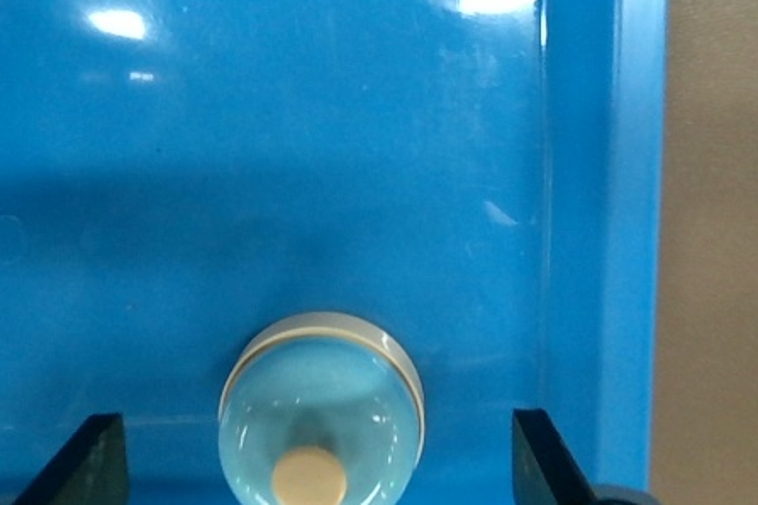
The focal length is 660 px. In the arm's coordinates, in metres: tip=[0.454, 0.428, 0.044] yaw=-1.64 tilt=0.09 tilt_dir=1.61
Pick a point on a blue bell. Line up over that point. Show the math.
Blue bell: at (323, 422)
Spot straight below the gripper: (327, 393)
Offset right in the image ~ -0.001 m
Offset up in the image ~ -0.007 m
Image right, in the arm's axes = (cos(yaw), sin(yaw)) = (cos(-1.64), sin(-1.64)) = (-0.069, -0.998)
Image up, in the arm's axes = (-sin(yaw), cos(yaw)) = (0.998, -0.069)
Move = offset right * image right + offset up * image up = -0.001 * (-0.069, -0.998) + (-0.007) * (0.998, -0.069) = (-0.007, 0.001) m
Goal = tip + move = (0.454, 0.428) + (-0.007, 0.001) = (0.447, 0.429) m
Length of the move = sqrt((-0.007)**2 + 0.001**2) = 0.007 m
Lined up before the move (within 0.02 m)? 0.007 < 0.02, so yes
